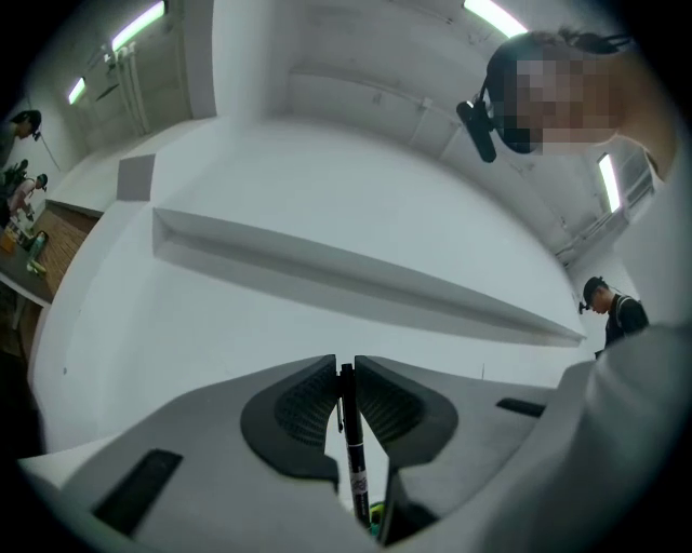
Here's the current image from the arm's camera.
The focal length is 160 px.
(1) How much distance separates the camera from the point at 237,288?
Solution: 0.534 meters
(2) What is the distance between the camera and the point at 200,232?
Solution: 0.540 meters
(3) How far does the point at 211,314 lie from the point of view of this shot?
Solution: 0.467 meters
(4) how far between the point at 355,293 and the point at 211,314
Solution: 0.535 meters
